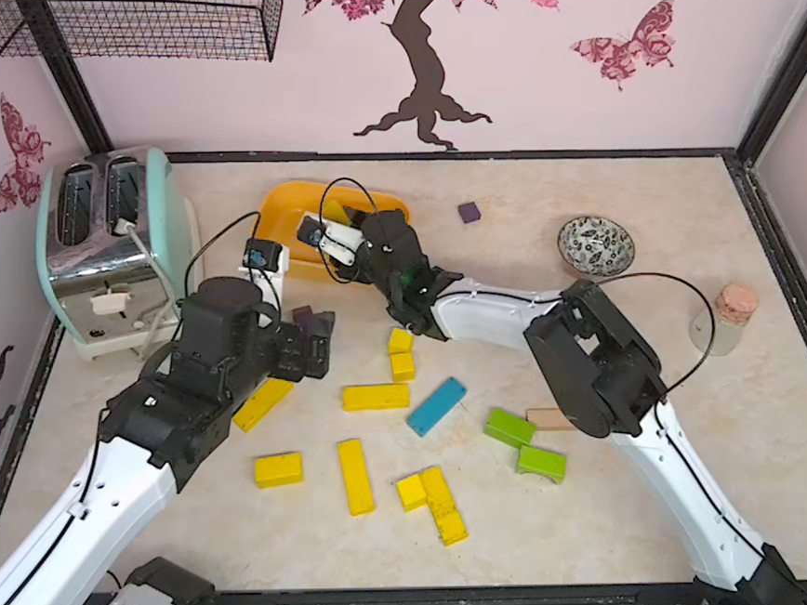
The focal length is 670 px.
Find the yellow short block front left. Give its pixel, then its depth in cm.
(289, 468), 85.7 cm
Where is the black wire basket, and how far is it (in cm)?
(224, 8), 83.8 cm
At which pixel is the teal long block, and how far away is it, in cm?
(423, 420), 91.4 cm
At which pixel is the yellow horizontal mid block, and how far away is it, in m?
(354, 397), 0.932 m
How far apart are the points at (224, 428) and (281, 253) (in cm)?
19.1
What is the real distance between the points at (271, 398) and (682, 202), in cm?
76.2
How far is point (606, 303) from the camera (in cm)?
65.5
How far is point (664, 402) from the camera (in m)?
0.653
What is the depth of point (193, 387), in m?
0.583
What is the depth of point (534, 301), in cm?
68.4
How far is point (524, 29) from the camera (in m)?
1.088
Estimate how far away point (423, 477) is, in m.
0.849
